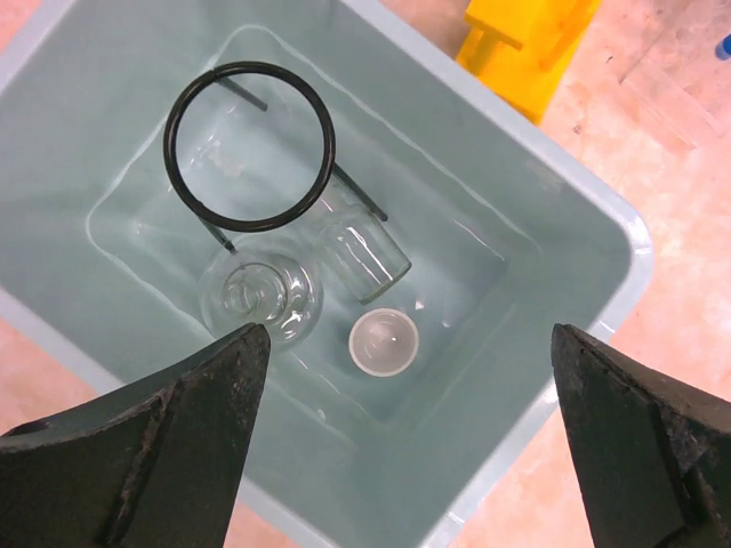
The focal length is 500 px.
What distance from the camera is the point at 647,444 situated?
0.085 m

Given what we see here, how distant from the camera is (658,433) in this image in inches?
3.18

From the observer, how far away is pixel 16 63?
0.226 m

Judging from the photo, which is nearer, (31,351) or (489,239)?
(489,239)

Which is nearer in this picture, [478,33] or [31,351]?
[478,33]

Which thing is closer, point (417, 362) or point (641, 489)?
point (641, 489)

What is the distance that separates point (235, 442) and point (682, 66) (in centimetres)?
40.5

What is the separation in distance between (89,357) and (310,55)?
0.209m

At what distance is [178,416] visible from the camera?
96 mm

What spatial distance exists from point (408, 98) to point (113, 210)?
0.208 meters

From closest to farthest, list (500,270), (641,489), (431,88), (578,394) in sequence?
(641,489) → (578,394) → (431,88) → (500,270)

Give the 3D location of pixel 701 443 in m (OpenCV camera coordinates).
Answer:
(0.050, 0.025, 0.068)

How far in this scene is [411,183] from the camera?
357 millimetres

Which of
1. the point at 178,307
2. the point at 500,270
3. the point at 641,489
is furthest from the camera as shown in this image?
the point at 500,270

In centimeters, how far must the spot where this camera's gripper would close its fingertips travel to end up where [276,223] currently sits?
11.5

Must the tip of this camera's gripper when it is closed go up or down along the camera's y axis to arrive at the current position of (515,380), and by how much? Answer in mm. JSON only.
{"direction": "down", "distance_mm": 36}

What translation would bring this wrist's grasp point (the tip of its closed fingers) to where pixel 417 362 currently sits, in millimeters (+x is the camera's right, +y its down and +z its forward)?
(25, 45, 210)

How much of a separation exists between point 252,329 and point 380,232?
0.226 metres

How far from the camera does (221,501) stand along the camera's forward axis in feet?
0.385

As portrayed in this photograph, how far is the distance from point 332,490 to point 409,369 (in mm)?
116

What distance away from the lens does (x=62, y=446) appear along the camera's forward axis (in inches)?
2.61

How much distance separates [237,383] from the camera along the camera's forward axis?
126mm

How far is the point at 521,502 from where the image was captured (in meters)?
0.359

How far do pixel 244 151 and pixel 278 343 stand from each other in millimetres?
140

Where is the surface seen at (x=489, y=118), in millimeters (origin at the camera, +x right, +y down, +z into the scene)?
(56, -71, 220)

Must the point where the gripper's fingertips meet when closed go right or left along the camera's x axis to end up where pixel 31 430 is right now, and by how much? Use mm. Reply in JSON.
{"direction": "left", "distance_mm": 63}

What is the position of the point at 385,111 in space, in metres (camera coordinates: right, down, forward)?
(0.013, -0.102, 0.310)
